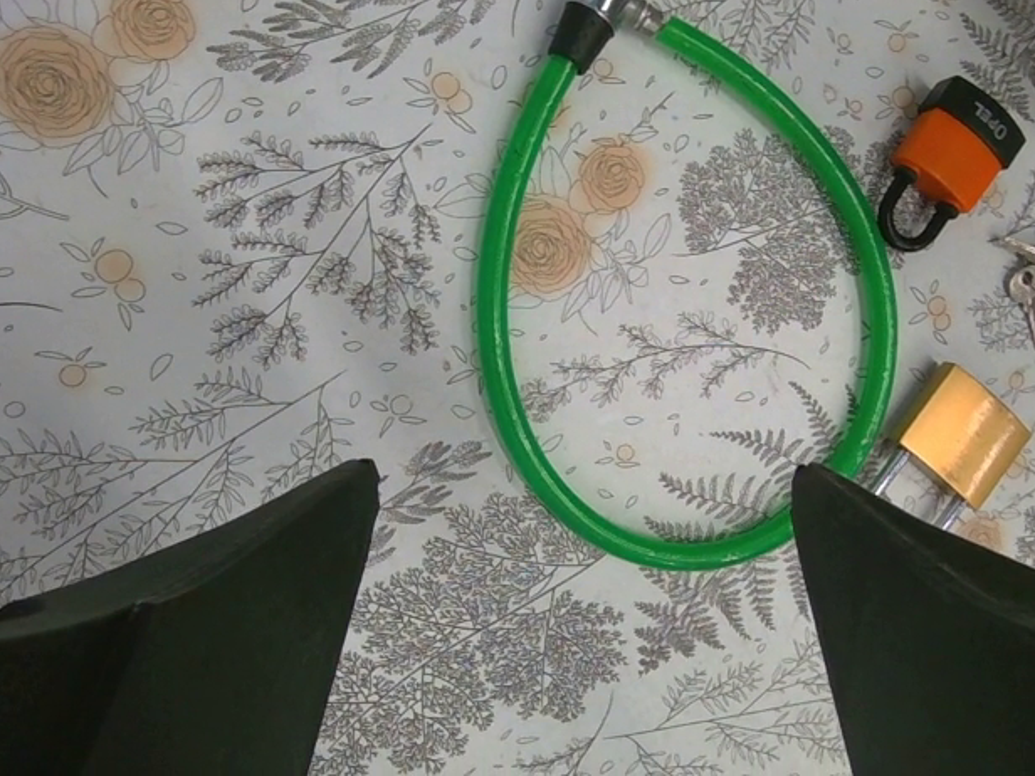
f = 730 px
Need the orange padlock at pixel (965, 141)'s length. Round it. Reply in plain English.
close to 3 inches

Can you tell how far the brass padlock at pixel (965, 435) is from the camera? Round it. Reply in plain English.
That's 13 inches.

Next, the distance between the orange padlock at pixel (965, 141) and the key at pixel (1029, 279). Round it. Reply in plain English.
~3 inches

